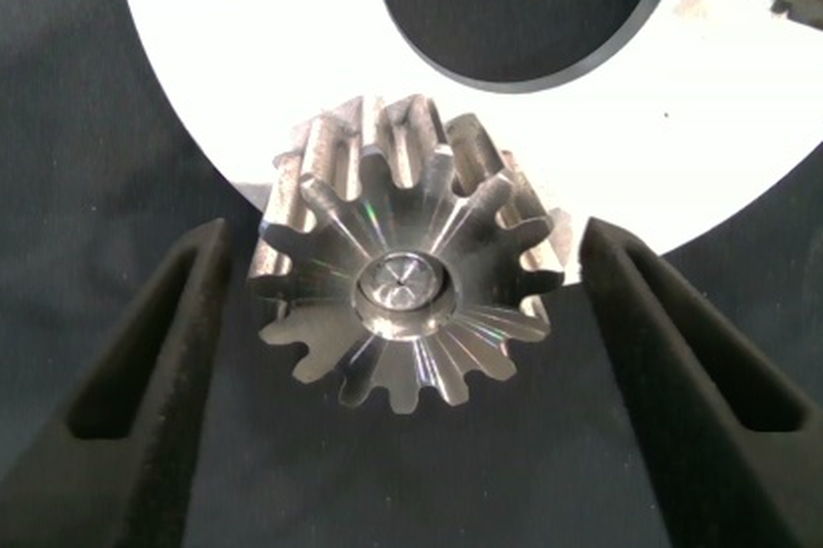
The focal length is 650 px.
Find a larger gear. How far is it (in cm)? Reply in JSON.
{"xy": [405, 257], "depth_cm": 10.4}
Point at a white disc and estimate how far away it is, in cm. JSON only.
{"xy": [653, 145], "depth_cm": 12.4}
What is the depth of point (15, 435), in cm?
18.0
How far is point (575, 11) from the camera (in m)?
0.117
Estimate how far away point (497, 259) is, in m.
0.102
